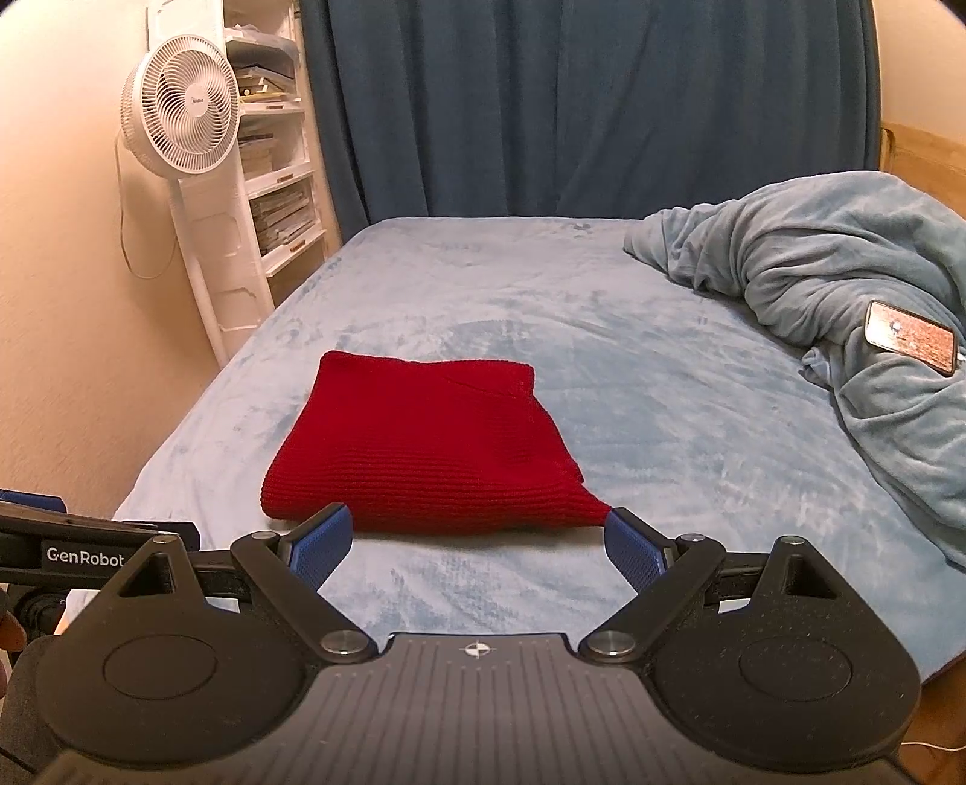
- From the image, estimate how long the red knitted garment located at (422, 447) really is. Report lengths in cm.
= 29.6
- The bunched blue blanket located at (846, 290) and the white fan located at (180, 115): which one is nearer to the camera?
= bunched blue blanket
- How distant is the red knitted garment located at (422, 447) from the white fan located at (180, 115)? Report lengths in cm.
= 84.3
